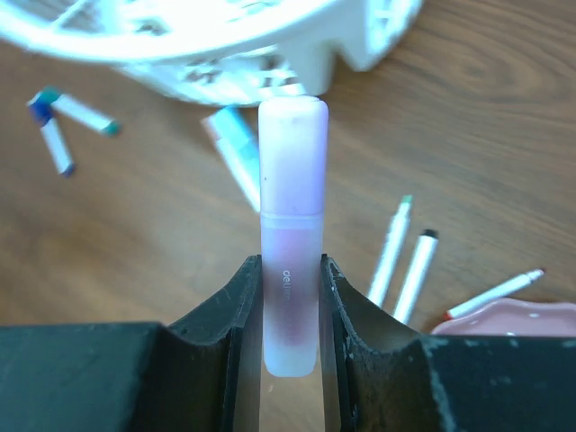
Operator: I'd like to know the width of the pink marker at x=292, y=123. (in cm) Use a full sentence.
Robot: Width-wise, the pink marker at x=292, y=123 comes in at 2.2cm.
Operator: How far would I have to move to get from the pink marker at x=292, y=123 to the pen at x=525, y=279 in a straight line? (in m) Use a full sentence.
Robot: The pink marker at x=292, y=123 and the pen at x=525, y=279 sit about 0.264m from each other.
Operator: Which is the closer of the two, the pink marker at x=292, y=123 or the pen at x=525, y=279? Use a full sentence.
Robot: In this photo, of the pink marker at x=292, y=123 and the pen at x=525, y=279, the one closer to the camera is the pink marker.
